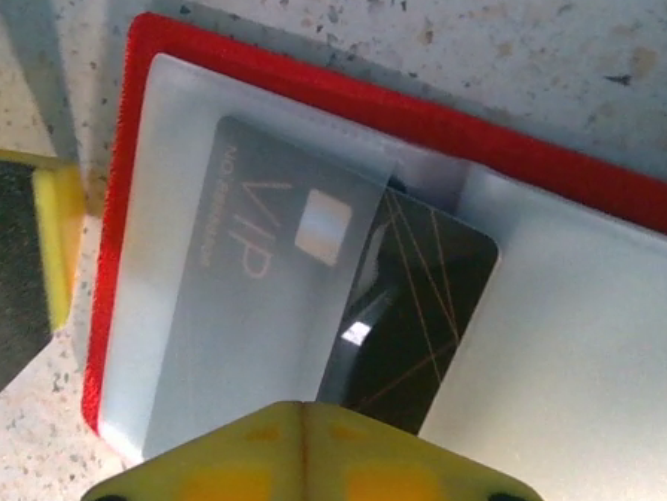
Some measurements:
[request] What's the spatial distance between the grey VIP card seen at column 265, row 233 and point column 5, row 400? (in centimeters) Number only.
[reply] 12.6
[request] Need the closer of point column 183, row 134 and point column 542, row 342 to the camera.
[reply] point column 542, row 342
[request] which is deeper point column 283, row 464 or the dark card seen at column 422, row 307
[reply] dark card seen at column 422, row 307
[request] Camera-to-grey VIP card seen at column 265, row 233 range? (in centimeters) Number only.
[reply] 10.8
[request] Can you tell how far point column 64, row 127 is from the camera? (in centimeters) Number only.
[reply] 13.8
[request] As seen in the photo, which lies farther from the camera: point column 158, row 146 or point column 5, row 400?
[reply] point column 5, row 400
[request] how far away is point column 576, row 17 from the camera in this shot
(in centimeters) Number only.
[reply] 8.1
